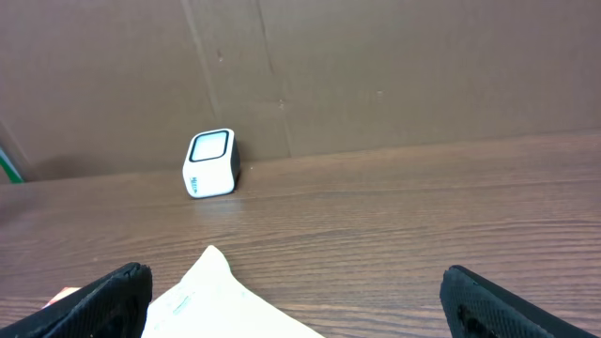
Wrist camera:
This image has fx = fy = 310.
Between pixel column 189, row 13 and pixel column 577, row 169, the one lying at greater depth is pixel column 189, row 13.
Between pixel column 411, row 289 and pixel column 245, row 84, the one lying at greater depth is pixel column 245, row 84.
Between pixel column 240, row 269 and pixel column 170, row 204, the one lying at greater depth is pixel column 170, row 204.
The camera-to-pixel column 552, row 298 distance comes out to 11 in.
